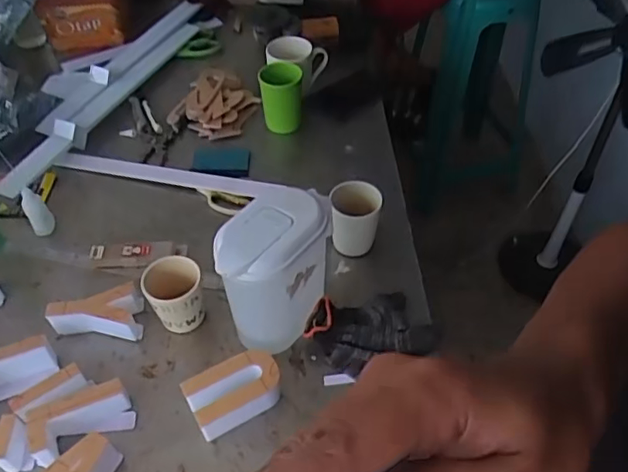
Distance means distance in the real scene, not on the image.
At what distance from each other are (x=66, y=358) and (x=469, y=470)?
704 millimetres

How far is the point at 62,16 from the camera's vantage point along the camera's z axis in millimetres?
1309

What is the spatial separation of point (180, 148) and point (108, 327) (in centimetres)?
41.3

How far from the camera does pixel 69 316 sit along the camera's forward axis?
74.0 centimetres

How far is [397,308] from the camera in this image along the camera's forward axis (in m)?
0.76

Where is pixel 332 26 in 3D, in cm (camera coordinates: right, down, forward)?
(3.9, -45.1, 125.5)

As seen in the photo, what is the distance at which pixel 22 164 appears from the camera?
103.5cm

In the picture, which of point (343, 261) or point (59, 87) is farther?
point (59, 87)

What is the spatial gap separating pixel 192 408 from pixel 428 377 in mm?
540

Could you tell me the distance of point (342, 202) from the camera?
0.80 meters

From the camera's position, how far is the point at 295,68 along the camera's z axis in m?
1.05

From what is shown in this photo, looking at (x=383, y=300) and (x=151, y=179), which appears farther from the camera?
(x=151, y=179)

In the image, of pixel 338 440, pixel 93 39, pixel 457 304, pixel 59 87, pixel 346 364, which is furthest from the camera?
pixel 457 304

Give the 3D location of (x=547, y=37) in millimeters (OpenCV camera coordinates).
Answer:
(669, -567, 1669)

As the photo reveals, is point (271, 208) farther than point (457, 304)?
No

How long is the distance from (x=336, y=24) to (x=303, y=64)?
0.21 metres

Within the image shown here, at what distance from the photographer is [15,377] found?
709 mm

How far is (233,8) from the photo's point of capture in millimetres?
1472

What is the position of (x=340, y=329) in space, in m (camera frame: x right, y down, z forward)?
(0.035, 0.123, 0.740)

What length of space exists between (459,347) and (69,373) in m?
1.16

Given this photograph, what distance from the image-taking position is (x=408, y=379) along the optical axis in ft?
0.59

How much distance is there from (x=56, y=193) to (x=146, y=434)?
53.4 cm

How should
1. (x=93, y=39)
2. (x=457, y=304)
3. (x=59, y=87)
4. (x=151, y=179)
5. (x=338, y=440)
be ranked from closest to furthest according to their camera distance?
(x=338, y=440), (x=151, y=179), (x=59, y=87), (x=93, y=39), (x=457, y=304)
